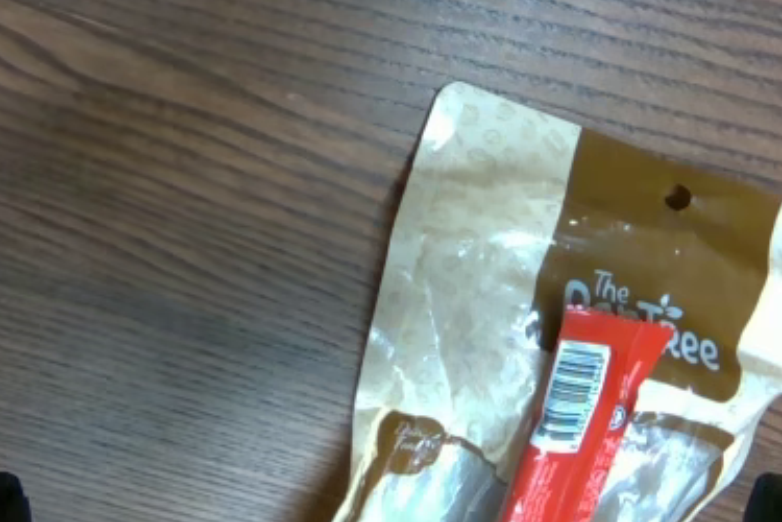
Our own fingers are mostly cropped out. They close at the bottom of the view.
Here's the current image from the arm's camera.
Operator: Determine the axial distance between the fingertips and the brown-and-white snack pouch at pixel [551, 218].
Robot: ~11.5 cm
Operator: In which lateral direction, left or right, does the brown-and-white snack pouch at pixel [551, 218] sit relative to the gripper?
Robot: Right
